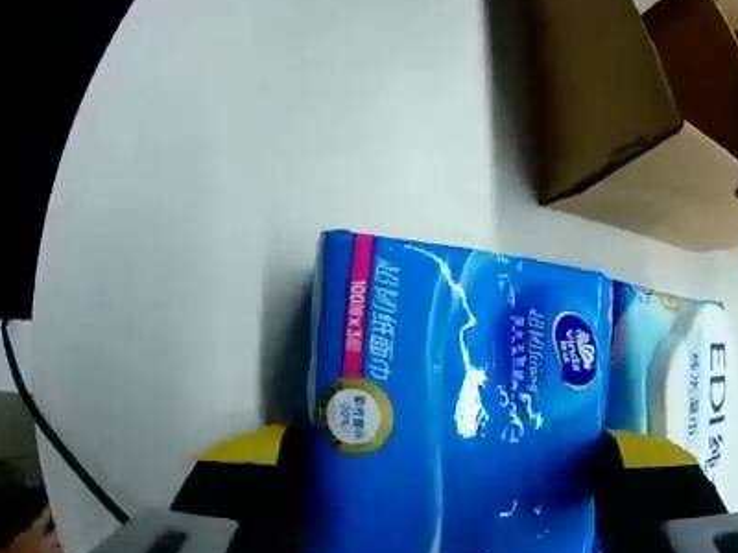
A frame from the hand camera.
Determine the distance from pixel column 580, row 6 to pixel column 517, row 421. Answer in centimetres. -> Approx. 20.4 cm
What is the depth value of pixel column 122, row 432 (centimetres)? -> Approx. 12.3 cm
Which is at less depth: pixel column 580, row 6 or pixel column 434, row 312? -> Pixel column 434, row 312
